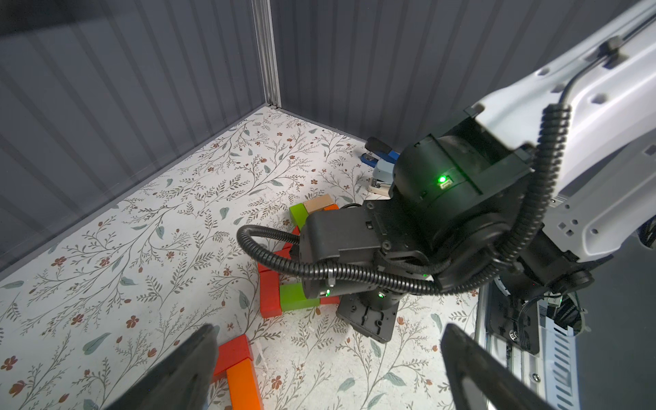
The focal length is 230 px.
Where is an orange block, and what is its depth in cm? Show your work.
Location: (242, 379)
Edge pixels: (229, 390), (257, 383)
Apparent size = √((257 - 229)² + (390 - 383)²) = 29 px
Actual size ≈ 3.3 cm
Depth = focal length × actual size / apparent size = 230 × 3.3 / 29 = 26.2 cm
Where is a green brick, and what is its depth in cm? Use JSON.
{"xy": [292, 296], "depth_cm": 35.1}
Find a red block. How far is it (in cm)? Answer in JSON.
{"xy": [235, 351], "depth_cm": 30.3}
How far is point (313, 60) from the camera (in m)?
0.674
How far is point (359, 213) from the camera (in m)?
0.185
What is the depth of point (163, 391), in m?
0.065
